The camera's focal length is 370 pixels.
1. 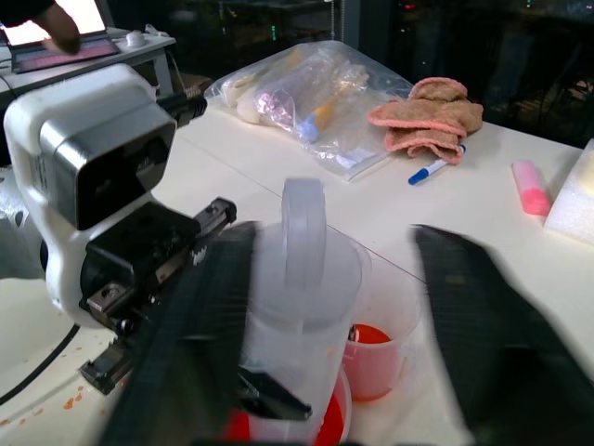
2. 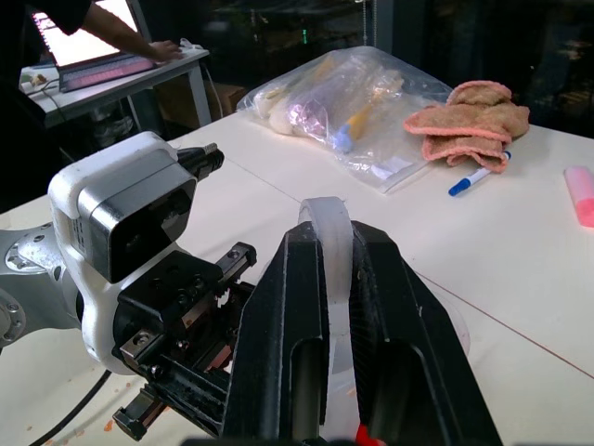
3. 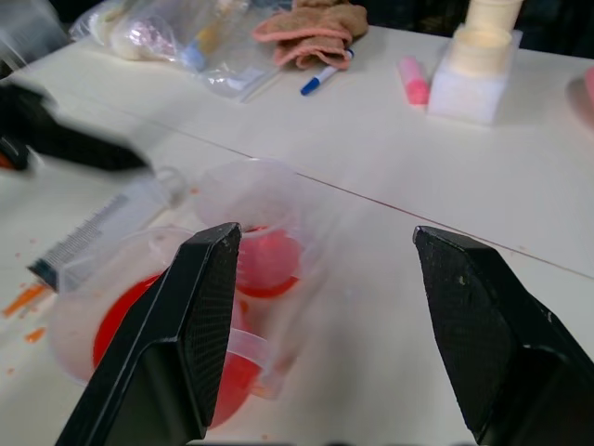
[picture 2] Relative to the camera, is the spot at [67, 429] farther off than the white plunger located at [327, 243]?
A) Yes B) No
A)
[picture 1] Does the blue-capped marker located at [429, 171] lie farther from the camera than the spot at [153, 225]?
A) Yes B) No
A)
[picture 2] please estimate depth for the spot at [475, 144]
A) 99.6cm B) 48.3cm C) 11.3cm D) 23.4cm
B)
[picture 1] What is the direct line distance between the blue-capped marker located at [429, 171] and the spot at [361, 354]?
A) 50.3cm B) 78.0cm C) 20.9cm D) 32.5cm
D)
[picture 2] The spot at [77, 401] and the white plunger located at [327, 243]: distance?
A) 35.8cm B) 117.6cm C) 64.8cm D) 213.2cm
A)
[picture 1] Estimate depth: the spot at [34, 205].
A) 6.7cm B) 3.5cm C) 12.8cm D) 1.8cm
C)
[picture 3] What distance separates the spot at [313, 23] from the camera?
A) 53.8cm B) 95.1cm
A)
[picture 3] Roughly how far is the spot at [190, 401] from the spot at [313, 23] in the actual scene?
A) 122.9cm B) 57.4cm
B)
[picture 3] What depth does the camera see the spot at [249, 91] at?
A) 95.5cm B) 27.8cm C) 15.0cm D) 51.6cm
D)
